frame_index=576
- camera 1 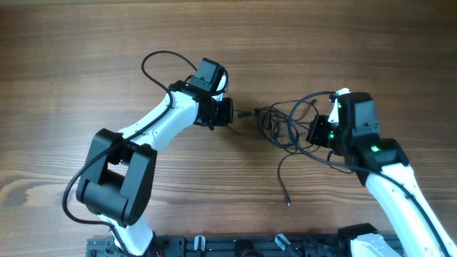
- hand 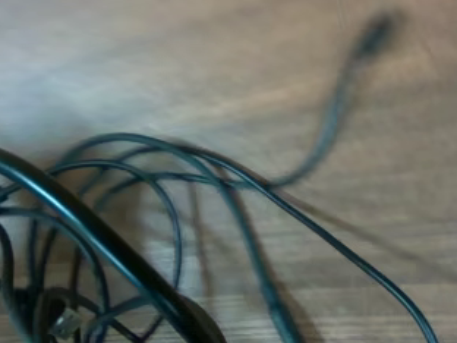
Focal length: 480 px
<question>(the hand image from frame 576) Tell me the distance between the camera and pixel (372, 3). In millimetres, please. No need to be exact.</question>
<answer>About 218 mm.</answer>
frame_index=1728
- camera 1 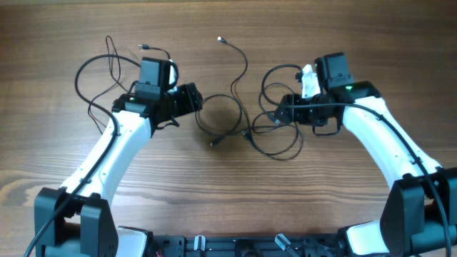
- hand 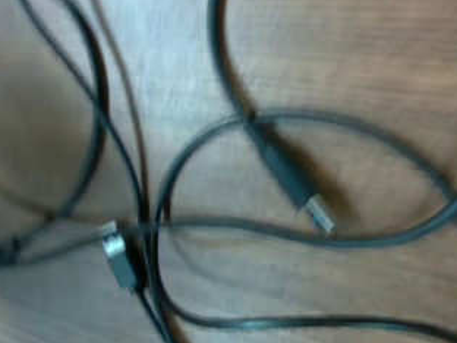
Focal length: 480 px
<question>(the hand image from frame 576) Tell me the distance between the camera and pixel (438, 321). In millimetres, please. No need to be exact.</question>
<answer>About 191 mm.</answer>
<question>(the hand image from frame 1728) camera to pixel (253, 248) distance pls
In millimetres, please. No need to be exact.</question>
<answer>About 193 mm.</answer>
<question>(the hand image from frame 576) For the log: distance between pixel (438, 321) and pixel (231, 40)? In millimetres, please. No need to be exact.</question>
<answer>About 161 mm.</answer>
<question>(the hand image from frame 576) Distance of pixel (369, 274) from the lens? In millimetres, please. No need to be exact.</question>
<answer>About 203 mm.</answer>
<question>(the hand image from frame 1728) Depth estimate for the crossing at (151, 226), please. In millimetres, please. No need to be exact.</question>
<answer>About 215 mm.</answer>
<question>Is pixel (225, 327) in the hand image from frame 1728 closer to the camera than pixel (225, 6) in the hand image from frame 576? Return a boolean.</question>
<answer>True</answer>
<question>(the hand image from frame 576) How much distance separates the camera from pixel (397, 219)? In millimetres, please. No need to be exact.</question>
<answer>About 202 mm.</answer>
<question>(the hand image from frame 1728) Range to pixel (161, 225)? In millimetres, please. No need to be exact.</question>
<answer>About 212 mm.</answer>
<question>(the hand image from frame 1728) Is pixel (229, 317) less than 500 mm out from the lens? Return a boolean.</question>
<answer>True</answer>
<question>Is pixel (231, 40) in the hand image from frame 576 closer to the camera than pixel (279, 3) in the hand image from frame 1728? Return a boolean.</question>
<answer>False</answer>
